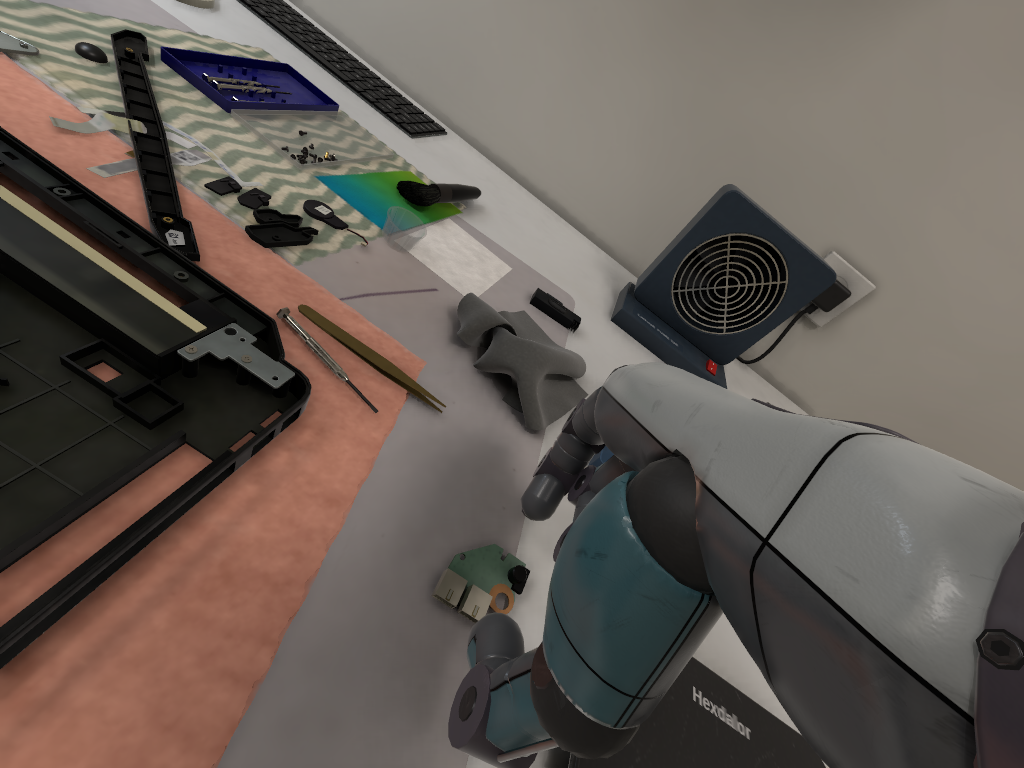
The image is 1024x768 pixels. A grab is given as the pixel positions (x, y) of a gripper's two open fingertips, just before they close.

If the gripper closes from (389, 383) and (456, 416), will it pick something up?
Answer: No

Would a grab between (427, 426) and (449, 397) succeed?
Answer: No

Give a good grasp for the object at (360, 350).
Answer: [[366, 380], [395, 356]]

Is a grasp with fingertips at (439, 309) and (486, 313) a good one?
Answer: No

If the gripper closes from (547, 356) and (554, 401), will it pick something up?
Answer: Yes

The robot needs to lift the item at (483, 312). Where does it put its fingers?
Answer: [[500, 414], [544, 405]]

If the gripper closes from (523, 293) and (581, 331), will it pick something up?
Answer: Yes

